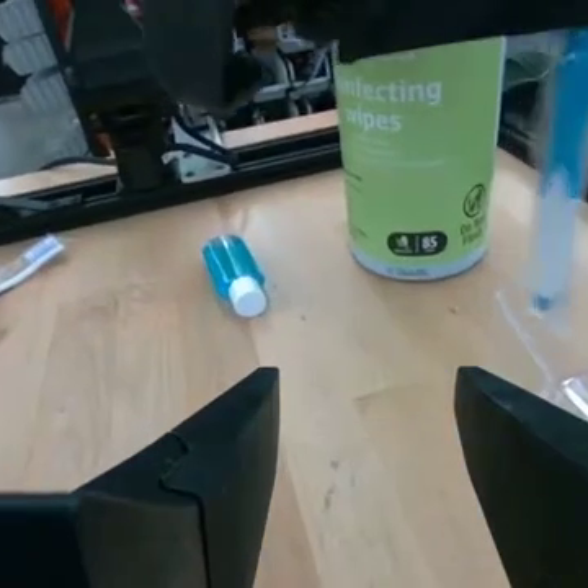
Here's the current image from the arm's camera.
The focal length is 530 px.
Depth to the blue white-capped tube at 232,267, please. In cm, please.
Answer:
39.6
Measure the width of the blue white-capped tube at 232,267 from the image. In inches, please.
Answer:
1.4
